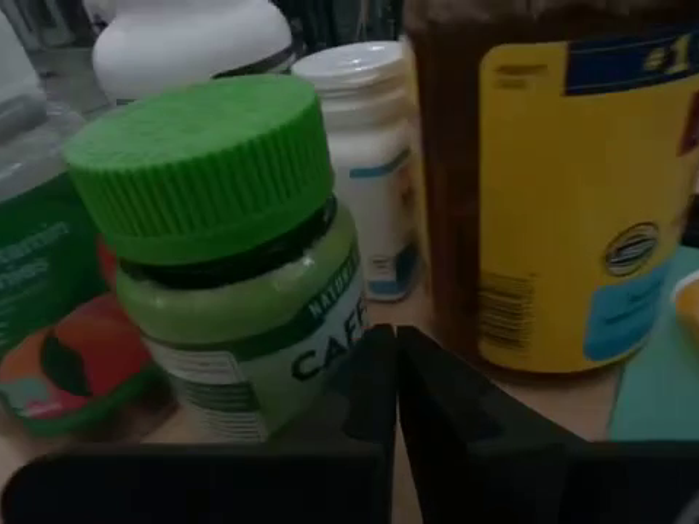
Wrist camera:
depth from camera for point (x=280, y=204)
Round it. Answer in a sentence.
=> It's roughly 3 in from the lens.
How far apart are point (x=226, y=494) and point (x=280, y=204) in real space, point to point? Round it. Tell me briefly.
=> About 2 in.
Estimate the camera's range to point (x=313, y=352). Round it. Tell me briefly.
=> Somewhere near 4 in.
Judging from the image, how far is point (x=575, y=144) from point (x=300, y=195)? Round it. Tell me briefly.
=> roughly 2 in
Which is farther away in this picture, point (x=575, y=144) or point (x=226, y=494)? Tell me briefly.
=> Farther: point (x=575, y=144)
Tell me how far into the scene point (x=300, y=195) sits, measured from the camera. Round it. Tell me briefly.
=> 3 in.
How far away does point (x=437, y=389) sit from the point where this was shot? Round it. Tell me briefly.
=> About 3 in from the camera.
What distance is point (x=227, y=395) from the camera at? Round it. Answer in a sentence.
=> I'd estimate 4 in.
